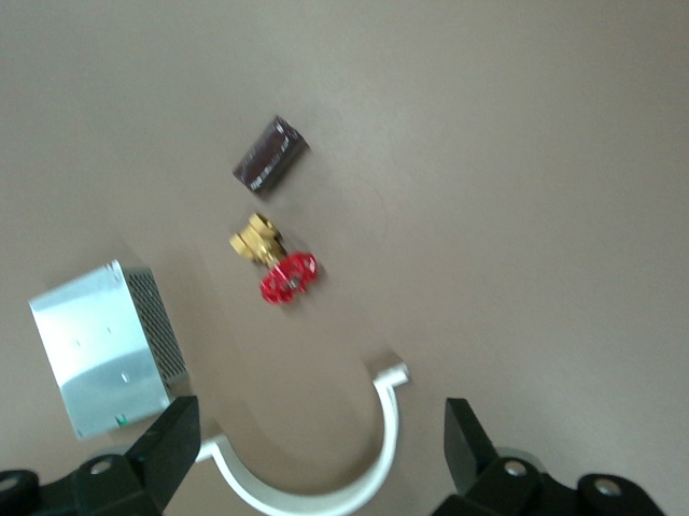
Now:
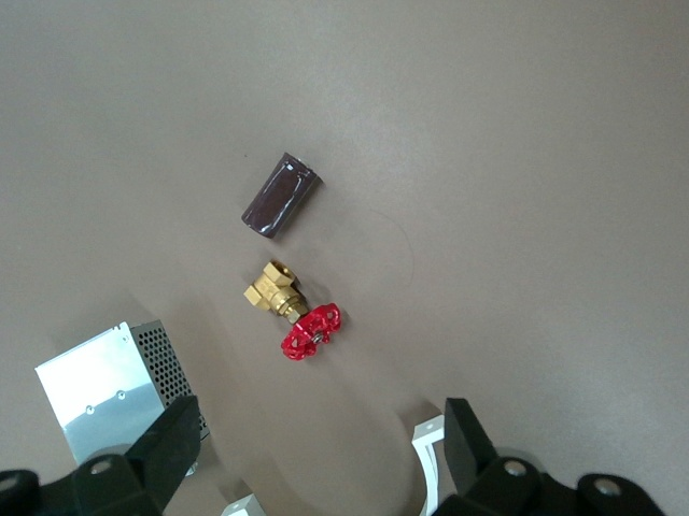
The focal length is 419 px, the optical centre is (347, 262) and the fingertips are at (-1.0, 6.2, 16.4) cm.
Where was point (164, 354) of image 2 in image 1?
[151, 297]
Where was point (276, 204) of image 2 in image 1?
[265, 162]
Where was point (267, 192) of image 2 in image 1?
[257, 151]
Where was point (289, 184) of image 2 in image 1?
[277, 144]
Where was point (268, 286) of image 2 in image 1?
[253, 236]
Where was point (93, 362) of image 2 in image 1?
[86, 303]
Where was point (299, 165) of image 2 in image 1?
[288, 127]
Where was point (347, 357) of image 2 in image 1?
[320, 306]
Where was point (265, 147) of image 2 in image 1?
[258, 111]
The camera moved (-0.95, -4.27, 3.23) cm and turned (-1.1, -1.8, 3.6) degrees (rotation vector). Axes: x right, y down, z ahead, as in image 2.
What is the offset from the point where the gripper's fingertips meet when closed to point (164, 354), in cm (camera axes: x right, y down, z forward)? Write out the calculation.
Match in image 1: (151, 297)
Lens distortion: small
Without the rotation = (151, 297) rotated by (1.1, 1.8, -3.6) degrees = (169, 300)
Shift in y = 300 - 354 = -54 px
Pixels from centre = 300 - 262 = 38 px
Depth = (focal length * move down - pixels from centre * move ahead) / shift = (419 * (-4.27) - 38 * 3.23) / (-54) = (-1789.13 - 122.74) / (-54) = -1911.87 / (-54) = 35.4 cm
Right of the camera: about -15.7 cm
Down from the camera: about 7.8 cm
From the fingertips = (right, down, depth) - fingertips = (-15.7, 7.8, 35.4) - (-1.0, 6.2, 16.4) = (-14.7, 1.6, 19.0) cm
Between the fingers? no
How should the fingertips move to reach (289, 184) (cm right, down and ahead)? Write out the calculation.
Match in image 1: (277, 144)
Lens distortion: small
Without the rotation = (277, 144) rotated by (1.1, 1.8, -3.6) degrees = (283, 140)
Shift in y = 140 - 184 = -44 px
Pixels from centre = 140 - 262 = -122 px
Depth = (focal length * move down - pixels from centre * move ahead) / shift = (419 * (-4.27) - (-122) * 3.23) / (-44) = (-1789.13 - (-394.06)) / (-44) = -1395.07 / (-44) = 31.7 cm
Right of the camera = (x - centre x) * depth / focal length = (289 - 347) * 31.7 / 419 = -4.4 cm
Down from the camera = (y - centre y) * depth / focal length = (184 - 262) * 31.7 / 419 = -5.9 cm
From the fingertips = (right, down, depth) - fingertips = (-4.4, -5.9, 31.7) - (-1.0, 6.2, 16.4) = (-3.4, -12.1, 15.3) cm
Between the fingers? no
